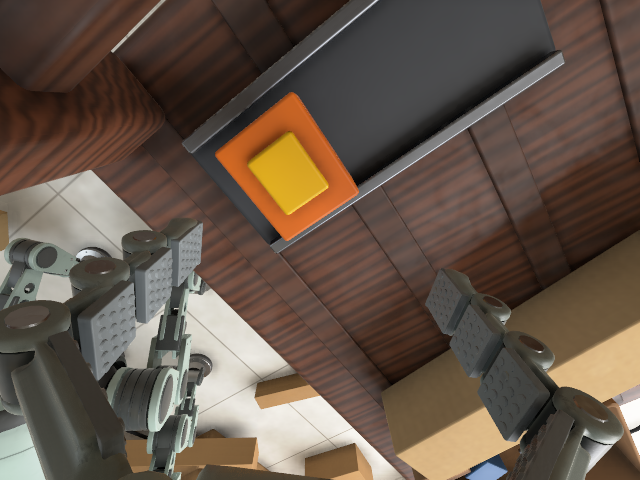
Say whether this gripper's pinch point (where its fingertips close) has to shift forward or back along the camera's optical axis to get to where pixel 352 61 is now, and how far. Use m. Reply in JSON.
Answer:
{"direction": "forward", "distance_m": 0.043}

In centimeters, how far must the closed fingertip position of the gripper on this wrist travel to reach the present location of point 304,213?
3.1

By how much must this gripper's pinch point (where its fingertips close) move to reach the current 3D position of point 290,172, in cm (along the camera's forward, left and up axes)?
(0.1, 1.5, 4.6)

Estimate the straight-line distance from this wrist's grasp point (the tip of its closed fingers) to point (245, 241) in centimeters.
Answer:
13.7

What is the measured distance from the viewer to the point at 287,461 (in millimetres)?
1222

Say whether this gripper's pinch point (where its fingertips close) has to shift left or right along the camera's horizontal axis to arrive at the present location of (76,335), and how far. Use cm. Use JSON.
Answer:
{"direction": "left", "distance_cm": 6.7}

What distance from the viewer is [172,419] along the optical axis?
0.693m

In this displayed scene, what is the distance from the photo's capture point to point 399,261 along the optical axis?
11.02 inches

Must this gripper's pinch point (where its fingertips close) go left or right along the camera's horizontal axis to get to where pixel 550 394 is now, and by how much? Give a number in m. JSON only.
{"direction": "right", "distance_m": 0.068}

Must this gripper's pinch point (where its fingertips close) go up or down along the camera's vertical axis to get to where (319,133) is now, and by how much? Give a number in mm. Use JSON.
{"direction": "up", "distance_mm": 64}

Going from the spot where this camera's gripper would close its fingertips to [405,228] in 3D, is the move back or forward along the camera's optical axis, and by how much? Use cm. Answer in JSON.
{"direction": "forward", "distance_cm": 11.7}

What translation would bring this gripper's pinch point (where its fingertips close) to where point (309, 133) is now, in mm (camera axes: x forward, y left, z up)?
(-3, 6, 64)

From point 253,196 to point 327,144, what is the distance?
4.7cm

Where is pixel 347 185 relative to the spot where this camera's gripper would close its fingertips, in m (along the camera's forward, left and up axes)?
(0.008, -0.014, 0.041)

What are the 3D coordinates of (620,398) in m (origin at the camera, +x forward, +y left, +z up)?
(0.363, -0.363, -0.192)

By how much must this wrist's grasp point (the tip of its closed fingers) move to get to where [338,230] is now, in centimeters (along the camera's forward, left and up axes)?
(12.1, -1.6, 2.1)

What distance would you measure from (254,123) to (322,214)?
5.7cm

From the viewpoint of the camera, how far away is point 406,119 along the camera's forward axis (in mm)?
207

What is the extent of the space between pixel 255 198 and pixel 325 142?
4.6cm

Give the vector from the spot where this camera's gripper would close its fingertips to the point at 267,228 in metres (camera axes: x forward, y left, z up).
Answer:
(0.089, 0.042, 0.021)
